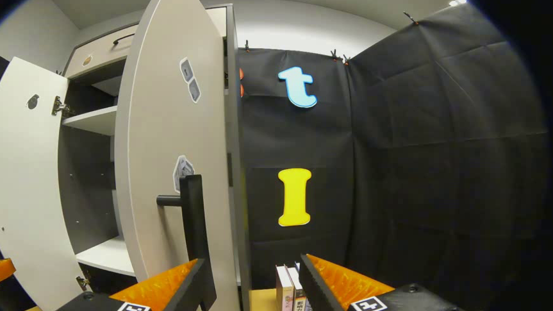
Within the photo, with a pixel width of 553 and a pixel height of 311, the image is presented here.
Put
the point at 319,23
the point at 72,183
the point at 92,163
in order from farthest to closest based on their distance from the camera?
the point at 319,23, the point at 92,163, the point at 72,183

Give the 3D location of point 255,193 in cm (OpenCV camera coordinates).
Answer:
(-9.5, 20.4, 95.9)

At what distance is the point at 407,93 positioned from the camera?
2.464 feet

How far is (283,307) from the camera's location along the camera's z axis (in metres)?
0.443

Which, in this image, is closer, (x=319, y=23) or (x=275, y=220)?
(x=275, y=220)

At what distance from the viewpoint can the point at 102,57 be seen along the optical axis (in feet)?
1.104

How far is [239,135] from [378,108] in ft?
2.749

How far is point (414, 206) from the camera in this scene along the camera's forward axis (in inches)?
28.16

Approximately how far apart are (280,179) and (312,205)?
23.0cm

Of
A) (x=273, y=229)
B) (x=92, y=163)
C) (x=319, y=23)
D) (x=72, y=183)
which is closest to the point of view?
(x=72, y=183)

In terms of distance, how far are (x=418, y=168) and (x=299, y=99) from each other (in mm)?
682

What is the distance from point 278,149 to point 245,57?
1.982 ft

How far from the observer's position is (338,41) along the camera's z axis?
1.270m

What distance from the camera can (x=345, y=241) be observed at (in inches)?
41.25

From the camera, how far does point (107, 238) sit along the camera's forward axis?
48.1cm

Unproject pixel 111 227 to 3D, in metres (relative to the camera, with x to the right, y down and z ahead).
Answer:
(-0.593, 0.297, 0.528)

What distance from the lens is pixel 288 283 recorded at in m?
0.476

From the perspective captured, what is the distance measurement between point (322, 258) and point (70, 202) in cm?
120.0

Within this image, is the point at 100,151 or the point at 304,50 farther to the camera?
the point at 304,50

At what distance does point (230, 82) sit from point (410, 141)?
0.782 meters

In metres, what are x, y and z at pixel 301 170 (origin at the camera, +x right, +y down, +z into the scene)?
(0.125, 0.085, 1.011)

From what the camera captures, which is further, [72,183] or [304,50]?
[304,50]

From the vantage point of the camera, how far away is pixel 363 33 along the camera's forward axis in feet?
4.716
